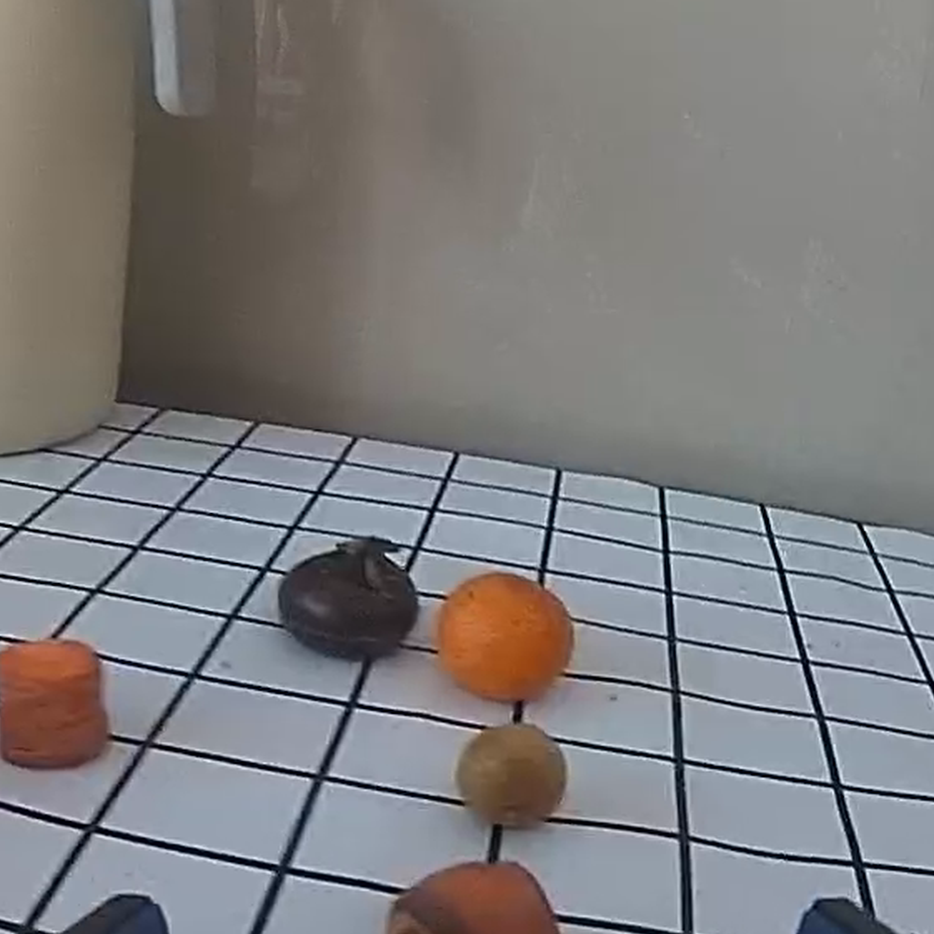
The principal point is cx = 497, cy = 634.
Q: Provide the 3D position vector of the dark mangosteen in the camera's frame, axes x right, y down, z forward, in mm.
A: (-41, -6, 373)
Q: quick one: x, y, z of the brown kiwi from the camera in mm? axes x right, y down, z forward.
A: (6, 36, 300)
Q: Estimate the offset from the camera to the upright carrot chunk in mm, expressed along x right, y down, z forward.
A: (-110, 20, 300)
